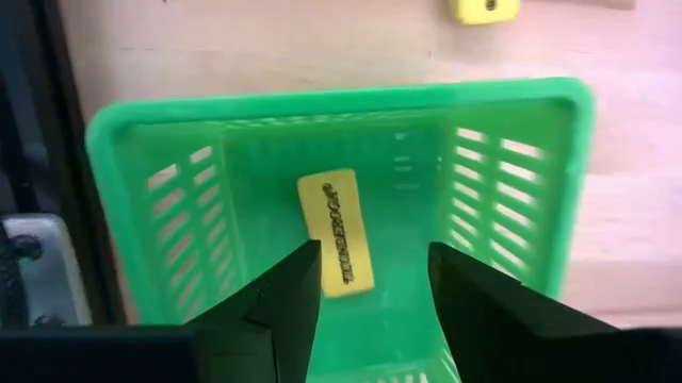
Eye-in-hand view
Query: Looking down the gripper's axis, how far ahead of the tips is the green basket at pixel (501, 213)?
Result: 8 mm
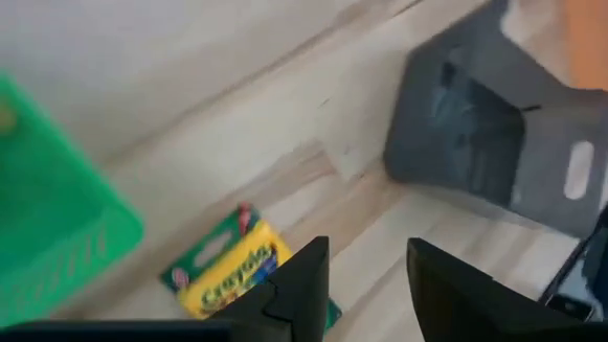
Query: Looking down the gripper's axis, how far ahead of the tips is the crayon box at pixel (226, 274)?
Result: 93 mm
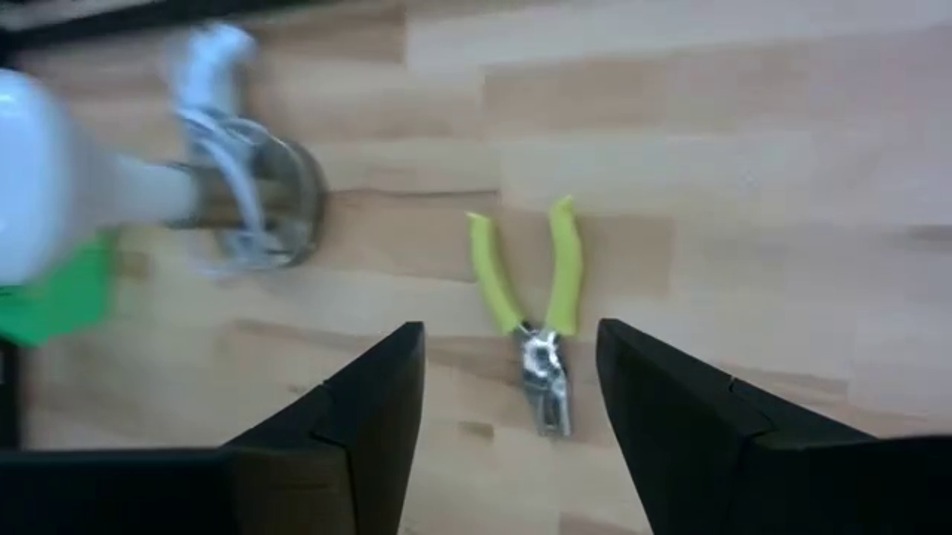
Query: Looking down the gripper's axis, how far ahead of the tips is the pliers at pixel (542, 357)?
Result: 153 mm
